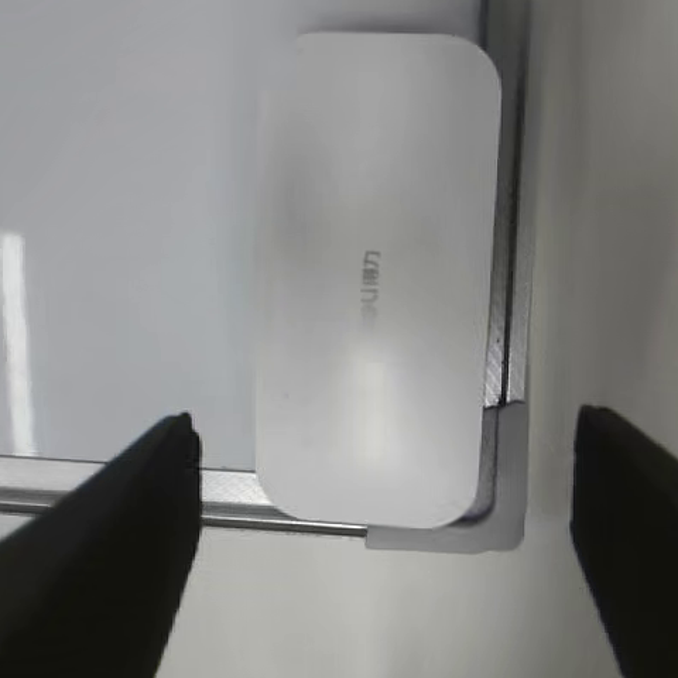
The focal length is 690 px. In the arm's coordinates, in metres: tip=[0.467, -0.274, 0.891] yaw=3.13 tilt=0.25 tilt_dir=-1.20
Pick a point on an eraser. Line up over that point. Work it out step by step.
Eraser: at (375, 276)
Where the gripper would land: (403, 353)
Offset right in the picture ≈ -0.007 m
Offset up in the picture ≈ 0.021 m
Picture right, in the arm's axes = (cos(yaw), sin(yaw)) = (cos(3.13), sin(3.13)) = (-1.000, 0.012)
Picture up, in the arm's axes = (-sin(yaw), cos(yaw)) = (-0.012, -1.000)
Move = offset right * picture right + offset up * picture up = -0.007 * (-1.000, 0.012) + 0.021 * (-0.012, -1.000) = (0.007, -0.021) m
New position = tip + move = (0.467, -0.274) + (0.007, -0.021) = (0.474, -0.295) m
Distance to move = sqrt(0.007^2 + (-0.021)^2) = 0.022 m
Lined up already (within 0.02 m)? 0.022 >= 0.02, so no
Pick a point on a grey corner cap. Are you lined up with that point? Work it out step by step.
Grey corner cap: at (493, 488)
Where the gripper would land: (403, 353)
Offset right in the picture ≈ 0.028 m
Offset up in the picture ≈ -0.045 m
Picture right, in the arm's axes = (cos(yaw), sin(yaw)) = (cos(3.13), sin(3.13)) = (-1.000, 0.012)
Picture up, in the arm's axes = (-sin(yaw), cos(yaw)) = (-0.012, -1.000)
Move = offset right * picture right + offset up * picture up = 0.028 * (-1.000, 0.012) + (-0.045) * (-0.012, -1.000) = (-0.027, 0.045) m
New position = tip + move = (0.467, -0.274) + (-0.027, 0.045) = (0.440, -0.229) m
Distance to move = sqrt((-0.027)^2 + 0.045^2) = 0.052 m
Lined up (within 0.02 m)? 0.052 >= 0.02, so no
